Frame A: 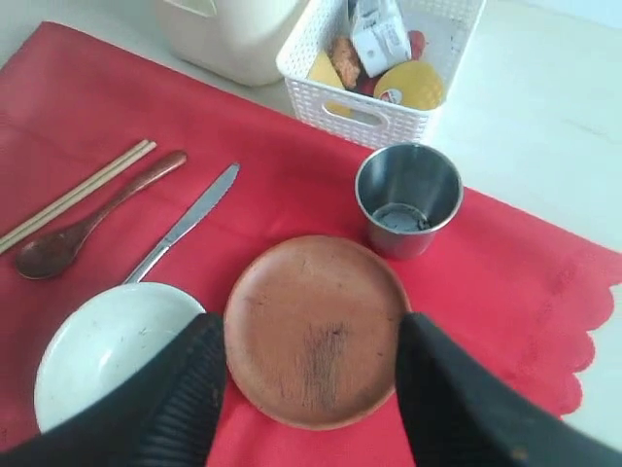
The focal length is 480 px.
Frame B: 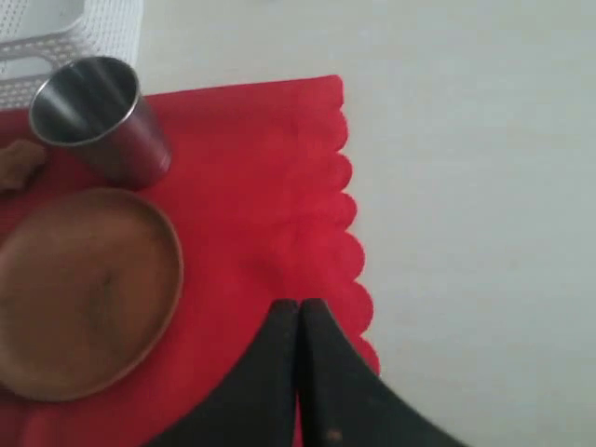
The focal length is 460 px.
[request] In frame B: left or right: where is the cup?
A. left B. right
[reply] A.
